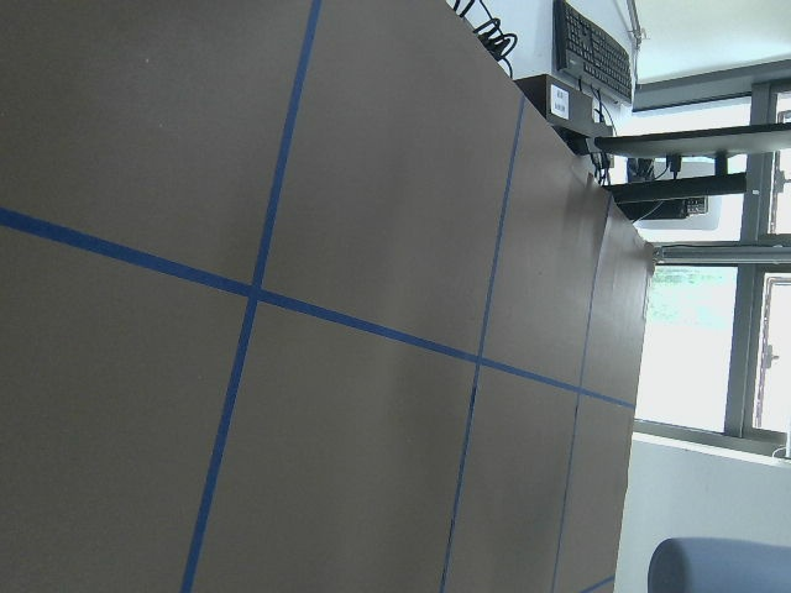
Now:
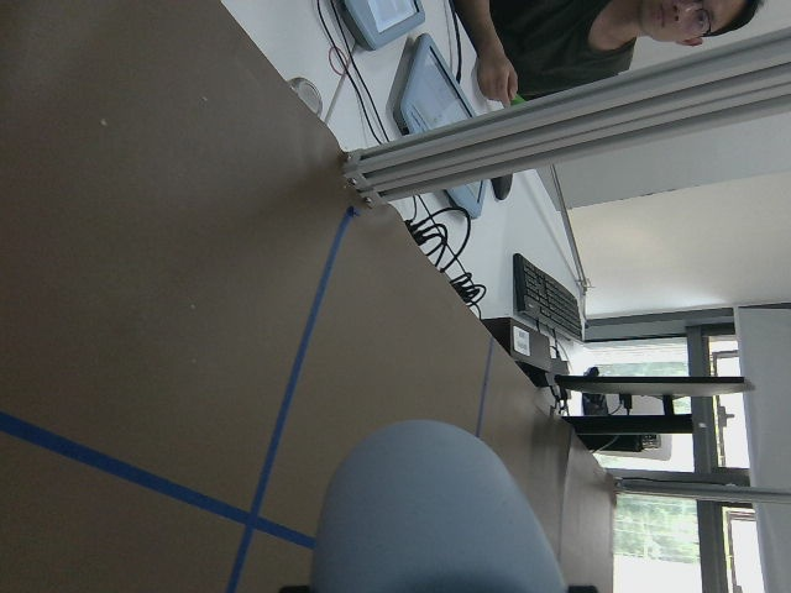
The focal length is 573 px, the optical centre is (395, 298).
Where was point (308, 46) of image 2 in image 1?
out of view
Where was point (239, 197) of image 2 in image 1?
out of view
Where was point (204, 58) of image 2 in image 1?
out of view
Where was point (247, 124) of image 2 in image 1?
out of view
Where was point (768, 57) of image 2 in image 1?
out of view
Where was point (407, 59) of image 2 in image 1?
out of view
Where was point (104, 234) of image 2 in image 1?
out of view
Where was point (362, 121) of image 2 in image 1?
out of view
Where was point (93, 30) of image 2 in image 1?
out of view
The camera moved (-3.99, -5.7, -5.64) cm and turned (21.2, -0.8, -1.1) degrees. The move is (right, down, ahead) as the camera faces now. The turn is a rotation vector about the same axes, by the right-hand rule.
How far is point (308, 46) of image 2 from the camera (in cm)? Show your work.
Match in image 1: out of view, so can't triangulate
Depth by eye: about 81.2 cm
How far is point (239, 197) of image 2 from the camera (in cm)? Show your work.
Match in image 1: out of view, so can't triangulate
Depth by eye: about 50.9 cm
